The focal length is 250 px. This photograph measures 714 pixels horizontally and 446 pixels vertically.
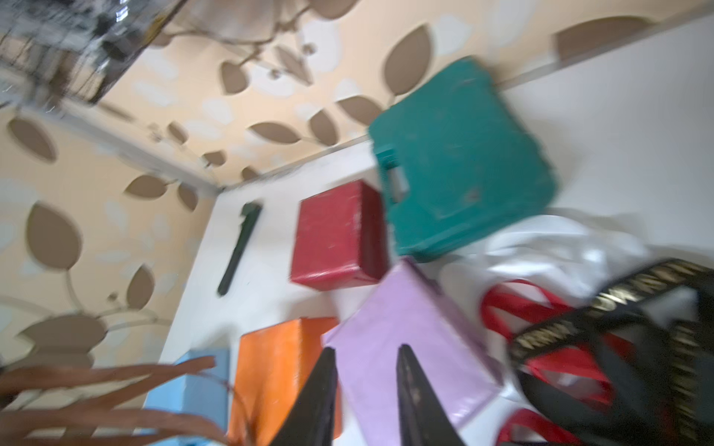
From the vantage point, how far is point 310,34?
37.0 cm

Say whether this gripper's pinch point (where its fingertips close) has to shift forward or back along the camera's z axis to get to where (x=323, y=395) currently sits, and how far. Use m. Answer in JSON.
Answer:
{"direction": "back", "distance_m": 0.025}

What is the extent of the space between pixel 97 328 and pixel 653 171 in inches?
42.86

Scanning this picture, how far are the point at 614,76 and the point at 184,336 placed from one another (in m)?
0.94

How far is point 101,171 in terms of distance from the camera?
669mm

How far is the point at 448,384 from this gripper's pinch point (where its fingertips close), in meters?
0.16

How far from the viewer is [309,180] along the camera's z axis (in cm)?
57.2

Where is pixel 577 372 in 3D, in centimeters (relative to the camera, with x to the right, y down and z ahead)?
(18.3, 12.3, 21.3)

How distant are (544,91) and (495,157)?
0.15m

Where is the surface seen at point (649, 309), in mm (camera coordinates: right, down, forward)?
(240, 72, 209)

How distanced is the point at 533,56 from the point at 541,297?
12.59 inches

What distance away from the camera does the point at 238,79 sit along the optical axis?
45.0cm

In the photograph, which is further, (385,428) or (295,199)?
(295,199)

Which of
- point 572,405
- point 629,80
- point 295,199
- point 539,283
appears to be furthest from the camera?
point 295,199

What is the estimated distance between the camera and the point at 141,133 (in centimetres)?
62.5

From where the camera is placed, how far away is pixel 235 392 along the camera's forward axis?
0.35 m

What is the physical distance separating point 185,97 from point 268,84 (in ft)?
0.64

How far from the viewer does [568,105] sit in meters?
0.32

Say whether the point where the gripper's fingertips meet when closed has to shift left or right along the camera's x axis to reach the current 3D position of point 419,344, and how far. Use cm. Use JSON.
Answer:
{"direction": "right", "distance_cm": 5.3}

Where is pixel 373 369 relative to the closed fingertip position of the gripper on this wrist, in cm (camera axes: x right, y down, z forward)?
(1.1, 9.1, 15.6)

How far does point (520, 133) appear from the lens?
0.28 m

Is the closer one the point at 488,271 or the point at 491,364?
the point at 491,364

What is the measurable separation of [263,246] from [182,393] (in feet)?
0.91

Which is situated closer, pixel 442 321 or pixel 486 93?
pixel 442 321

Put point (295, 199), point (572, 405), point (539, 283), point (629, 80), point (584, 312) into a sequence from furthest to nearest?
1. point (295, 199)
2. point (629, 80)
3. point (539, 283)
4. point (584, 312)
5. point (572, 405)

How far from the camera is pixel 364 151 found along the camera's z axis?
0.50m

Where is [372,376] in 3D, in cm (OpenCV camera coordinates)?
(0.9, 14.7, 25.0)
